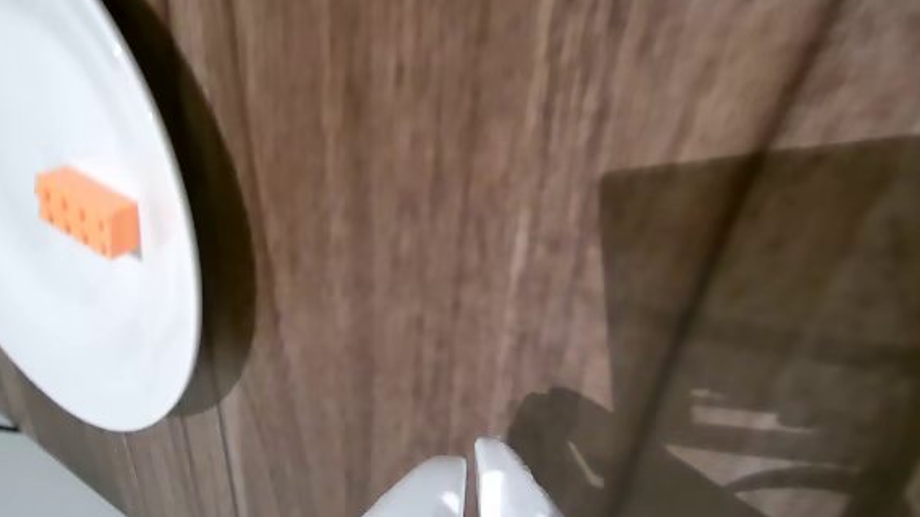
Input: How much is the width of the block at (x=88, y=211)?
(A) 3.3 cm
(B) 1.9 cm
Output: (B) 1.9 cm
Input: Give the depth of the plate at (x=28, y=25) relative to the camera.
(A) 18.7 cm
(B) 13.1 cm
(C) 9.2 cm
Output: (A) 18.7 cm
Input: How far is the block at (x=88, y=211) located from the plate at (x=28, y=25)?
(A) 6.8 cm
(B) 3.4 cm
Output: (A) 6.8 cm
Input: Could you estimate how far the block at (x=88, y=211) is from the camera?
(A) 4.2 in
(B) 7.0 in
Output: (B) 7.0 in
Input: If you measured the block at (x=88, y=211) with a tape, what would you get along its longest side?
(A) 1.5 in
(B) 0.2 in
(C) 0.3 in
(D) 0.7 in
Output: (A) 1.5 in
